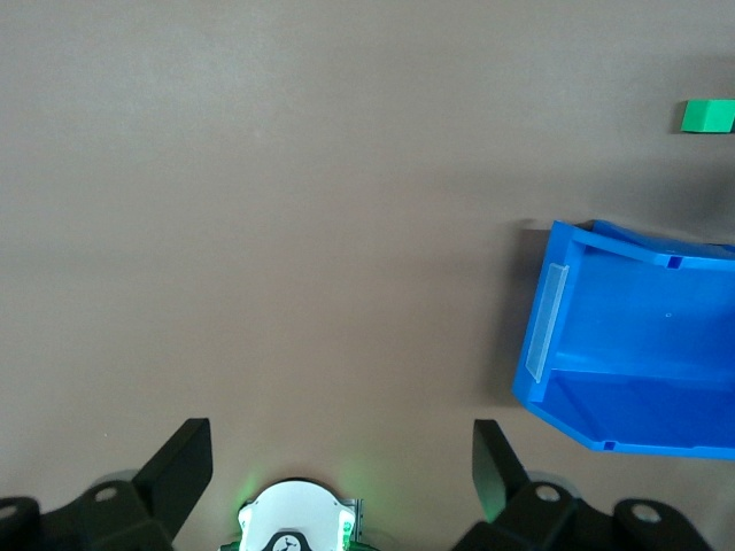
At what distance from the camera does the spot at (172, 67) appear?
49.6 centimetres.
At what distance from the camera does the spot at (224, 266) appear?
57.6 centimetres.
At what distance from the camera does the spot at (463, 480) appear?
70.2 centimetres.
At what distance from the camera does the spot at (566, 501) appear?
10.2 centimetres.
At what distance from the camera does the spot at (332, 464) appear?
68.8 centimetres.
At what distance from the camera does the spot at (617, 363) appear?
63.3 centimetres.
